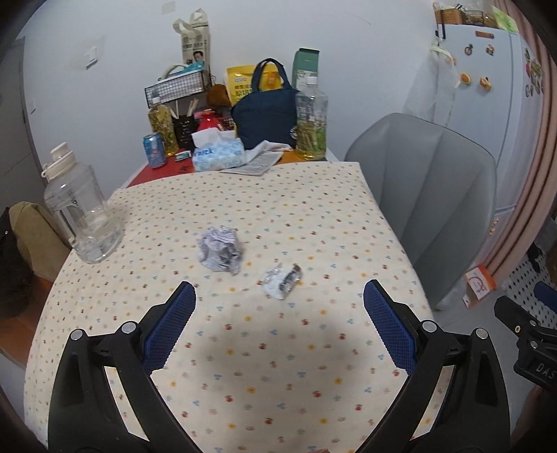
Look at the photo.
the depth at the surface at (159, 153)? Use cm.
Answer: about 59.5 cm
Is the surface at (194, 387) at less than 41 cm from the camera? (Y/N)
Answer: Y
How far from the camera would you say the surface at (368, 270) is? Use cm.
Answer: about 28.0 cm
